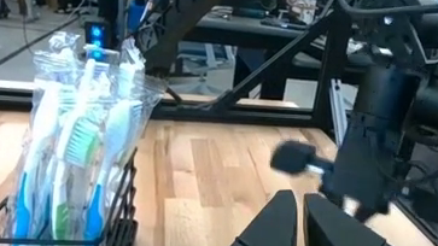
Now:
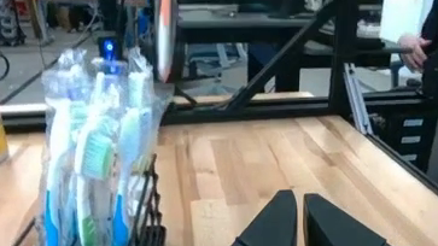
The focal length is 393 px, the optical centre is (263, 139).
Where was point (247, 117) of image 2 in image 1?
[230, 120]
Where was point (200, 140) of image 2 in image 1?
[181, 138]
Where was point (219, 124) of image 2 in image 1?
[200, 124]
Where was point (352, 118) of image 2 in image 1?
[333, 133]
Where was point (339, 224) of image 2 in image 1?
on the gripper
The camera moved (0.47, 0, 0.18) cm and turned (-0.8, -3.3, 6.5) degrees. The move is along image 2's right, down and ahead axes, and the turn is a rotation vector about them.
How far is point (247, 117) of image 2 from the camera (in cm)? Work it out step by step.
Match in image 1: (230, 120)
Lens distortion: small
With the camera's turn undone = (230, 120) rotated by (0.8, 3.3, -6.5) degrees = (250, 117)
Parallax in x = 250 − 247 = 3 px, too small to triangulate
Estimated depth ≈ 62.2 cm
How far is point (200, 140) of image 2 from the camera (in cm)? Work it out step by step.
Match in image 1: (181, 138)
Lens distortion: small
With the camera's turn undone = (181, 138) rotated by (0.8, 3.3, -6.5) degrees = (204, 140)
Parallax in x = 204 − 200 = 4 px, too small to triangulate
Estimated depth ≈ 53.6 cm
